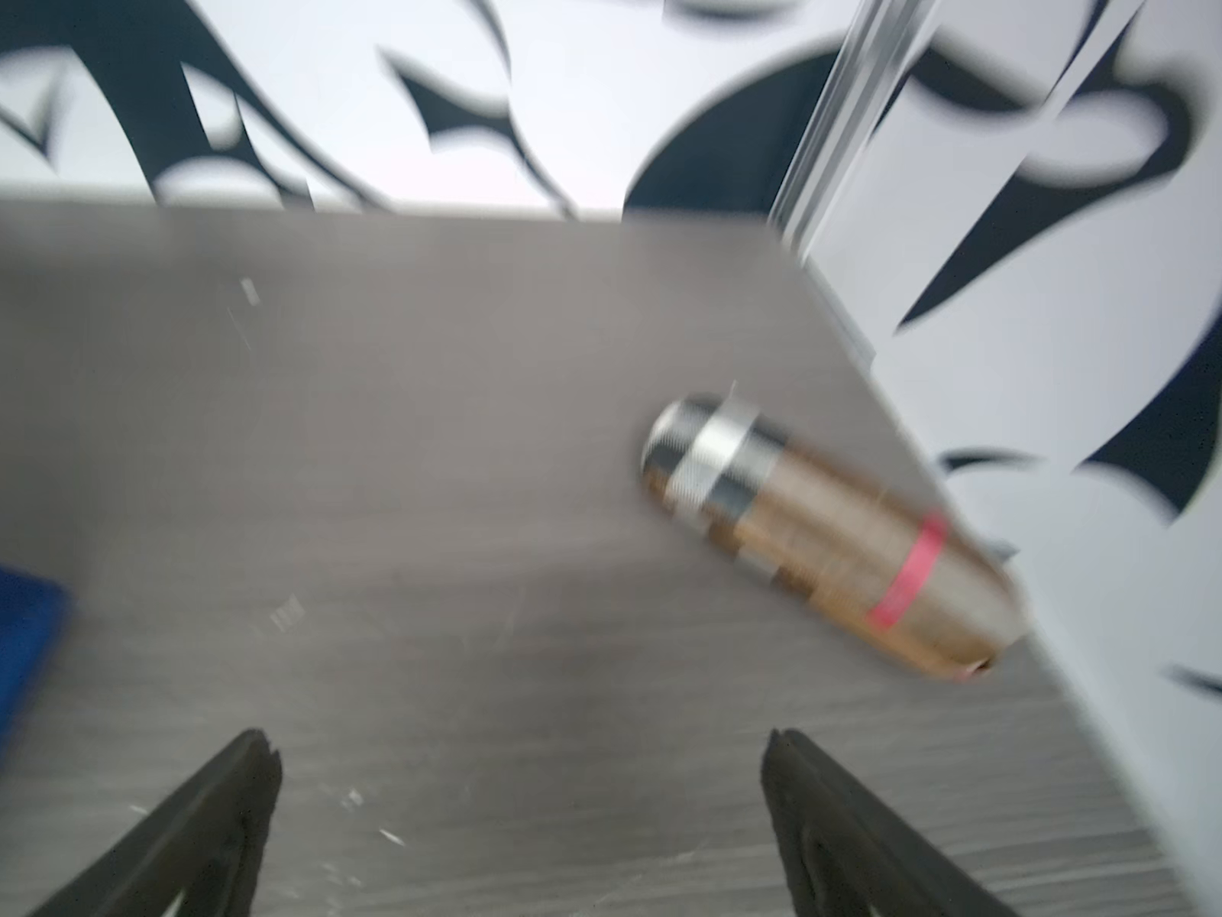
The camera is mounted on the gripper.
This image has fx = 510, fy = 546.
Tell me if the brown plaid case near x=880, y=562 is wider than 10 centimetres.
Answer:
No.
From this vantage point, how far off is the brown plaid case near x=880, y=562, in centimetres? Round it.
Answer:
Approx. 21 centimetres.
